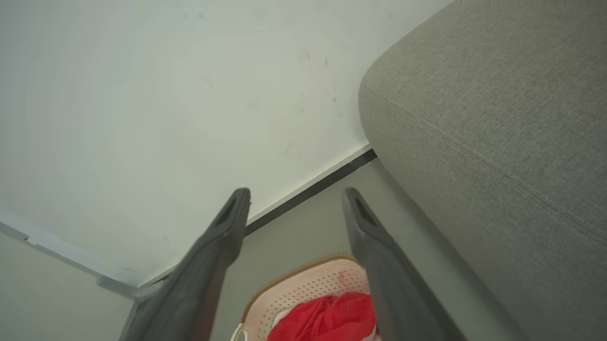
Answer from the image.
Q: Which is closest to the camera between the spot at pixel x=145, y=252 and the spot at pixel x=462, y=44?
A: Should be the spot at pixel x=462, y=44.
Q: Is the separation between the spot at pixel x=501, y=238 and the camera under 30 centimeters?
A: Yes.
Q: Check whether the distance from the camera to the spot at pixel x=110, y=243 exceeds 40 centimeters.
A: Yes.
